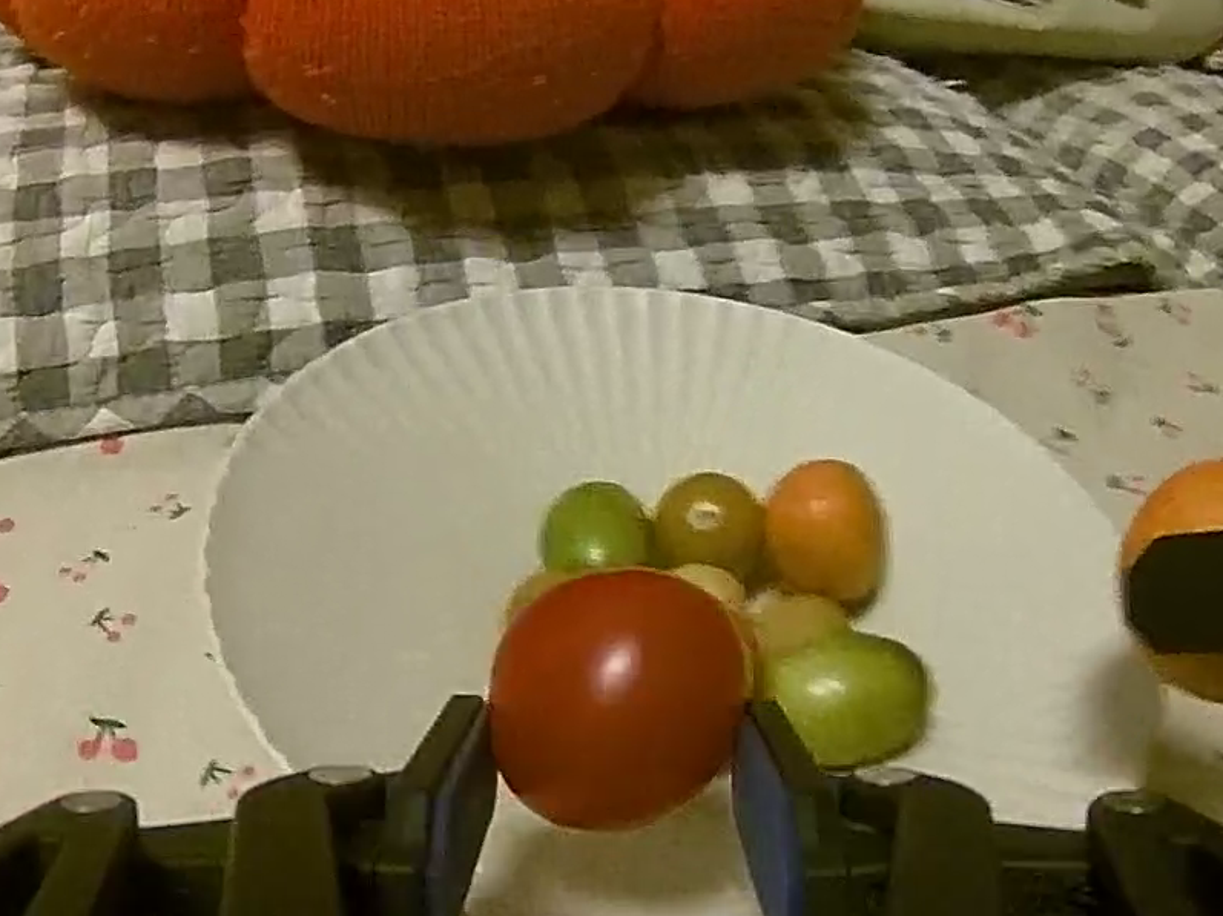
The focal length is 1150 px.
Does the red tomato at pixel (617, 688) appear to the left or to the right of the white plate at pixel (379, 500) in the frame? Right.
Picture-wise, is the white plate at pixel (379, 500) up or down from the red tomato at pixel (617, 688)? Up.
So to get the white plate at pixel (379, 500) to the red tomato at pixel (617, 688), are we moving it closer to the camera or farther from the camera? Closer.
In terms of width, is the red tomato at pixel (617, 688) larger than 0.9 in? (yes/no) Yes.
